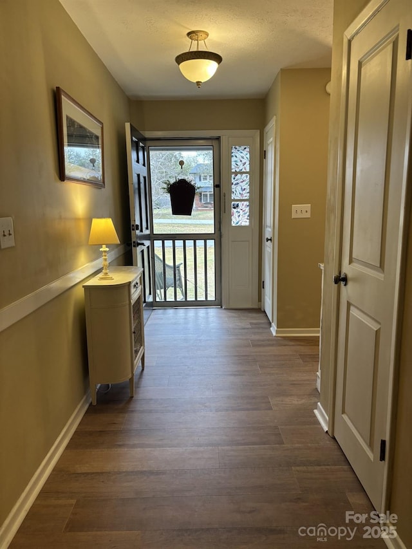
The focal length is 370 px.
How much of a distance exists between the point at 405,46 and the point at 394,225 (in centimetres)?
61

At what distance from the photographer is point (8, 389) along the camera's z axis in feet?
4.88

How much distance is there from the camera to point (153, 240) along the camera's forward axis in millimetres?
4582

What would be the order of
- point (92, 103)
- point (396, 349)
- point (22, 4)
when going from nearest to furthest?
point (396, 349) → point (22, 4) → point (92, 103)

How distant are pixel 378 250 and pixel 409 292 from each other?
0.27m

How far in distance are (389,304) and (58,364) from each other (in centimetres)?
165

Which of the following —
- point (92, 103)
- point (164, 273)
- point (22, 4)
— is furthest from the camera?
point (164, 273)

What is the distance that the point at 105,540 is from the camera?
1.45 metres

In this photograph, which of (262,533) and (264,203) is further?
(264,203)

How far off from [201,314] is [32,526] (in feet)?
9.68

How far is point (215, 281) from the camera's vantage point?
4672 millimetres

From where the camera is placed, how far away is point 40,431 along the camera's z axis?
69.8 inches

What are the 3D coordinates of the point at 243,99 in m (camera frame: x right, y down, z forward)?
(0.42, -1.97, 4.18)

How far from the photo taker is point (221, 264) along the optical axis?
4.52m

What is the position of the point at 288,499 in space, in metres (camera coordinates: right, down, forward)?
(0.36, 0.99, 1.63)

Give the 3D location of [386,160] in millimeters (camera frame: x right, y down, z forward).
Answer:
(690, -435, 1422)

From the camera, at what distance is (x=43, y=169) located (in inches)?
72.6

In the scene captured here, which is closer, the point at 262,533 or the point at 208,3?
the point at 262,533

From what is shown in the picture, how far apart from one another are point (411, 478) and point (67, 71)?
2626 mm

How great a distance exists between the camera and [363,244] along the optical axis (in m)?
1.65

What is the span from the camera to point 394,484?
1.40 metres

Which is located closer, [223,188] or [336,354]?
[336,354]

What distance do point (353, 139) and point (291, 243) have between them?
6.05 feet
